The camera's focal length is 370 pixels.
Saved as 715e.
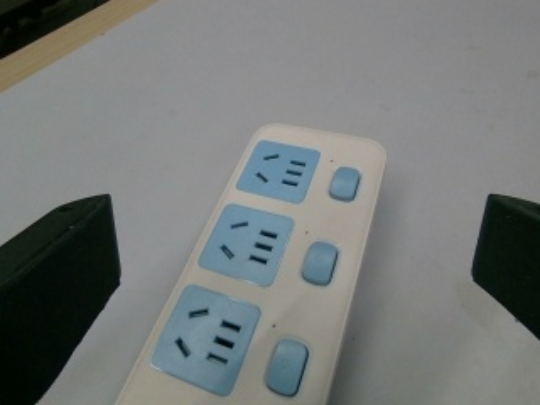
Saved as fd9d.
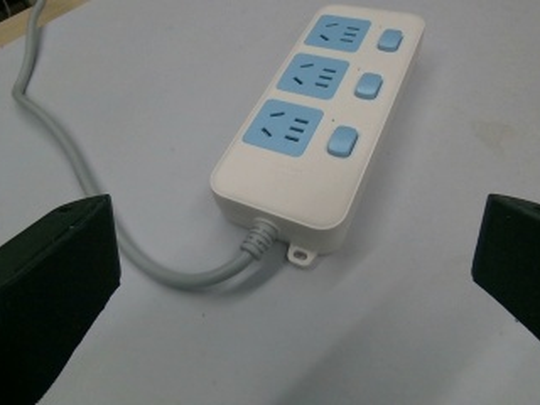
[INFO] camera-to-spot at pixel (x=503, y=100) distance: 9 inches
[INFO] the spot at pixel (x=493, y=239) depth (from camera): 3 inches
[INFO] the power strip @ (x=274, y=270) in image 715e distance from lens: 6 inches
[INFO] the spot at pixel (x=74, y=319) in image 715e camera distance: 3 inches
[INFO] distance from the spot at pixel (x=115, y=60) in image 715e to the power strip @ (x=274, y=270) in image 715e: 10 inches
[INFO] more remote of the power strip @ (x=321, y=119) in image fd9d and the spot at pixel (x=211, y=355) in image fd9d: the power strip @ (x=321, y=119) in image fd9d
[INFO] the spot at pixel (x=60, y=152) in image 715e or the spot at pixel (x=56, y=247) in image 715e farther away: the spot at pixel (x=60, y=152) in image 715e
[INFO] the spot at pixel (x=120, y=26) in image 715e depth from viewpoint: 13 inches
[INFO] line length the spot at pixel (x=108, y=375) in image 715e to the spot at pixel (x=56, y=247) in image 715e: 5 inches
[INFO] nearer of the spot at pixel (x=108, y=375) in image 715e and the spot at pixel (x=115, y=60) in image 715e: the spot at pixel (x=108, y=375) in image 715e
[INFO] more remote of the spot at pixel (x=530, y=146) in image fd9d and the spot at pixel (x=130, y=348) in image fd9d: the spot at pixel (x=530, y=146) in image fd9d
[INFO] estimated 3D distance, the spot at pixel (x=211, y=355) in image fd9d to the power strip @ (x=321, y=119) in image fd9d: 5 inches
